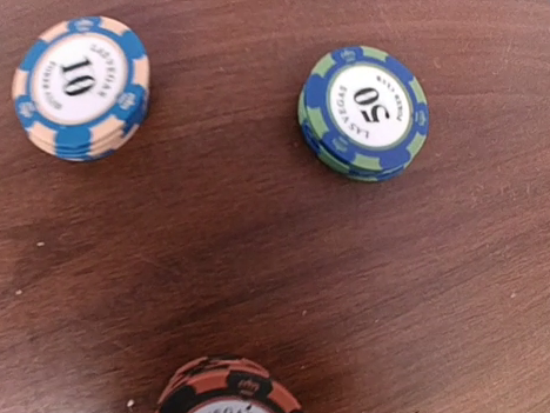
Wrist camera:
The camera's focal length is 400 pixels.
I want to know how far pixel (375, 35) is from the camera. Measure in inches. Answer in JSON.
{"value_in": 5.2}
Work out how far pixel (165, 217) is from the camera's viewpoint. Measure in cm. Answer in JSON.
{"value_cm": 11.3}
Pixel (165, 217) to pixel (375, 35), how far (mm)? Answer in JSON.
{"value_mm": 96}
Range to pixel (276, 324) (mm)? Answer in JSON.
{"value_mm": 115}
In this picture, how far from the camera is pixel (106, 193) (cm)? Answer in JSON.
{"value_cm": 11.1}
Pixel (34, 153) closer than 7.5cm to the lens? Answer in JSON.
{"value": false}
